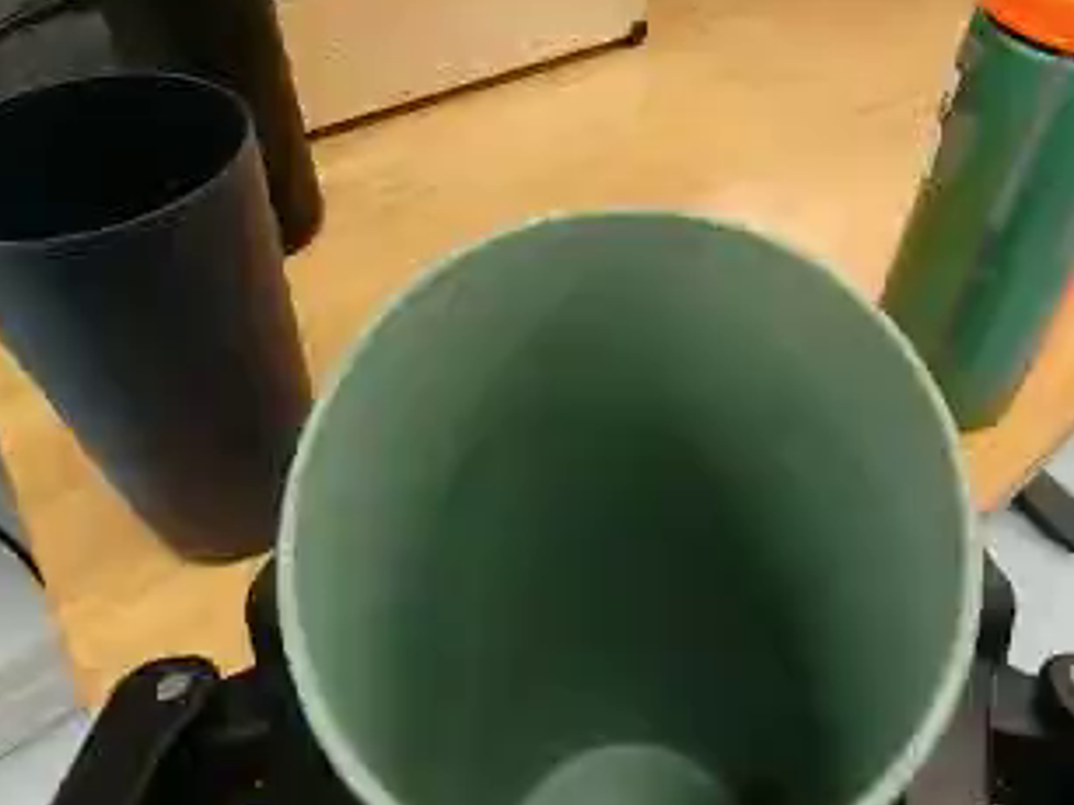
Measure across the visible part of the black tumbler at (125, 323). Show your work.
True size ≈ 8.2 cm
Opposite edges: (43, 388), (270, 212)
Size in pixels = sqrt((270 - 43)^2 + (388 - 212)^2) = 287 px
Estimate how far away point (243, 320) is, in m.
0.26
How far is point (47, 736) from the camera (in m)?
0.86
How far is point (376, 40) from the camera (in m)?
0.53
